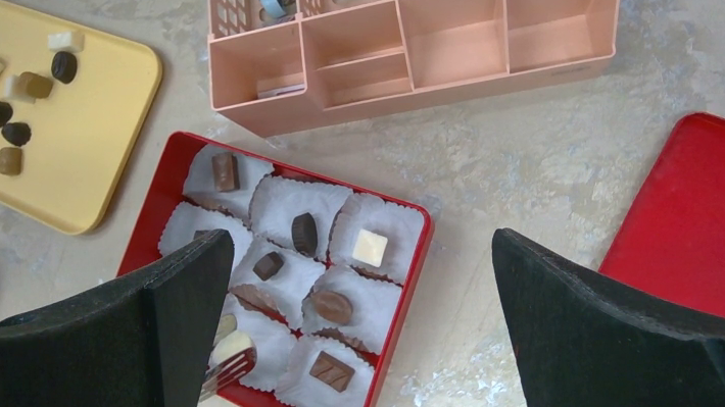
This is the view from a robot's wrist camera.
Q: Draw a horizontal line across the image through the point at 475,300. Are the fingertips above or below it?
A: above
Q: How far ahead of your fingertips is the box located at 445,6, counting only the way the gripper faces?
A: 26.1 cm
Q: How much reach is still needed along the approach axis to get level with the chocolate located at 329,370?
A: 3.7 cm
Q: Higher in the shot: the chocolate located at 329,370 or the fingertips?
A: the fingertips
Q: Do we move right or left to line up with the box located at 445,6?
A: right
